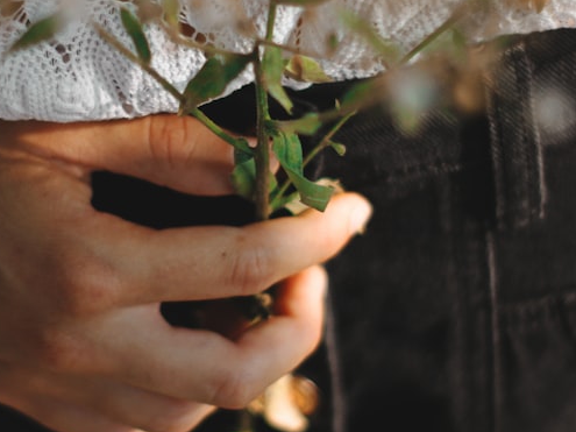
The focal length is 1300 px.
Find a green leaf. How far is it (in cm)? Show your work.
Pixel: (297, 170)
Edge pixels: (276, 129), (322, 211)
Apparent size = sqrt((322 - 276)^2 + (211 - 129)^2) = 94 px
True size: about 2.3 cm
Distance = focal length * true size / apparent size = 1300 * 2.3 / 94 = 31.8 cm
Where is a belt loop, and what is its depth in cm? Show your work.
Pixel: (514, 144)
Edge pixels: (512, 47), (519, 228)
Apparent size = sqrt((519 - 512)^2 + (228 - 47)^2) = 181 px
True size: about 5.4 cm
Distance = focal length * true size / apparent size = 1300 * 5.4 / 181 = 38.8 cm
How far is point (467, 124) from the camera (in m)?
0.387
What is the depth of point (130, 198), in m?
0.381
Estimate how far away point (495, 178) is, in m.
0.389
